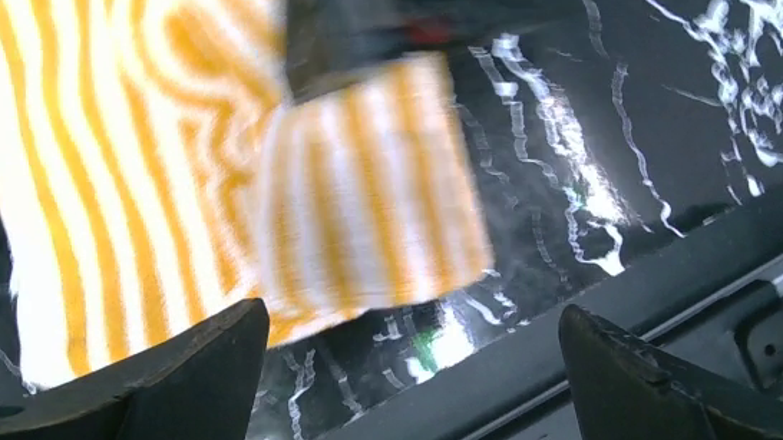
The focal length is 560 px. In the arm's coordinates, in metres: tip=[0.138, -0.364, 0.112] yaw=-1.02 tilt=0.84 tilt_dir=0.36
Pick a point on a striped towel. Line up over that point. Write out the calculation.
Striped towel: pixel (162, 187)
Where the gripper would land: (368, 283)
Error right in the image ~ -0.085 m
Error up in the image ~ 0.041 m
Image right, in the arm's axes = (cos(yaw), sin(yaw)) = (cos(-1.02), sin(-1.02)) = (0.523, -0.852)
Image up, in the arm's axes = (-sin(yaw), cos(yaw)) = (0.852, 0.523)
Move = error right * image right + error up * image up = -0.085 * (0.523, -0.852) + 0.041 * (0.852, 0.523) = (-0.010, 0.094) m
New position = tip + move = (0.138, -0.364) + (-0.010, 0.094) = (0.128, -0.270) m
Distance to move = sqrt((-0.010)**2 + 0.094**2) = 0.095 m
Lined up to begin with (within 0.02 m)? 0.095 >= 0.02, so no
